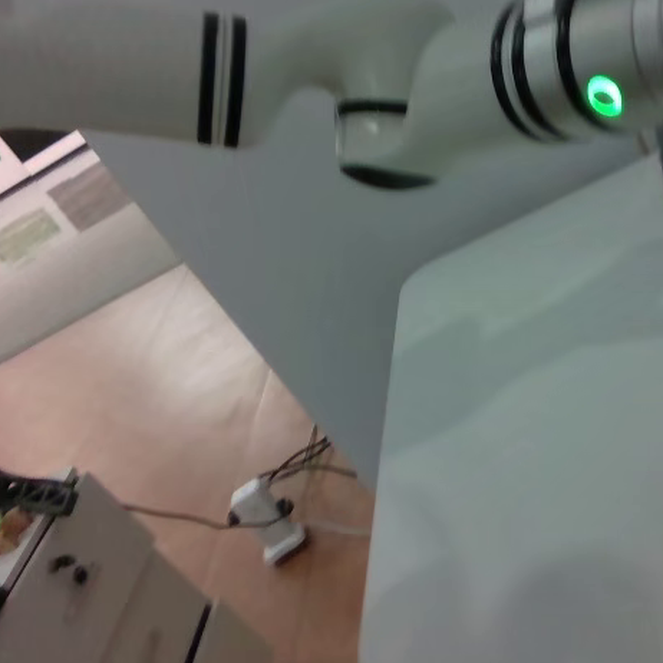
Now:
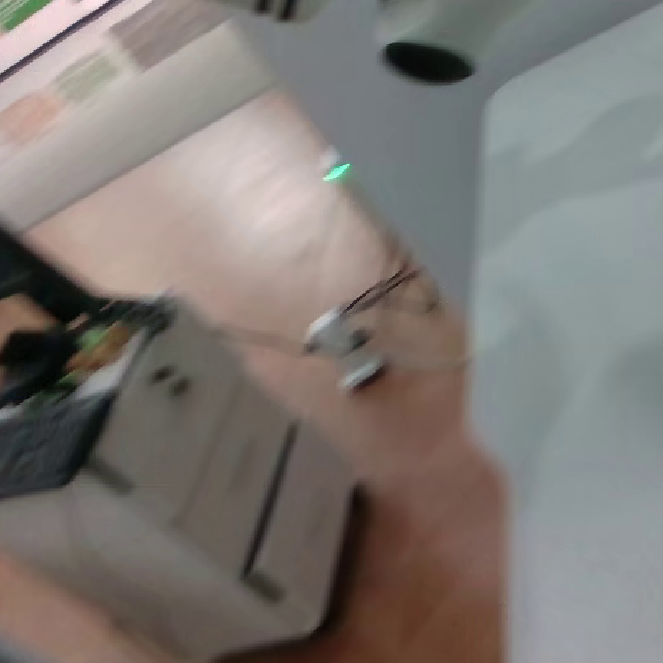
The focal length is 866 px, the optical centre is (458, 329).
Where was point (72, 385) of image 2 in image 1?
out of view
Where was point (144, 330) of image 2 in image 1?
[44, 516]
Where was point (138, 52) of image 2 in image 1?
[75, 214]
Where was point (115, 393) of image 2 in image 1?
[8, 590]
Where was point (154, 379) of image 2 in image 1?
[54, 568]
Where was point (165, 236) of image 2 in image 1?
[90, 397]
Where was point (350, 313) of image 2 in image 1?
[274, 481]
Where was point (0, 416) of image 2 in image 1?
out of view
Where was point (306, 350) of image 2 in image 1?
[230, 521]
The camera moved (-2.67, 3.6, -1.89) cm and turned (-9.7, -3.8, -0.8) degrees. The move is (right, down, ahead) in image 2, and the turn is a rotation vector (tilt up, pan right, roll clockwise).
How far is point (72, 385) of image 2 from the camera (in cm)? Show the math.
In image 1: out of view, so can't triangulate
Depth by eye ≈ 128.9 cm
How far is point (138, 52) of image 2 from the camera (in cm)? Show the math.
In image 1: (75, 214)
Lens distortion: small
With the camera's turn undone = (75, 214) rotated by (9.7, 3.8, 0.8) degrees = (132, 60)
Parallax in y = 60 - 52 = 8 px, too small to triangulate
Depth by eye ≈ 440.5 cm
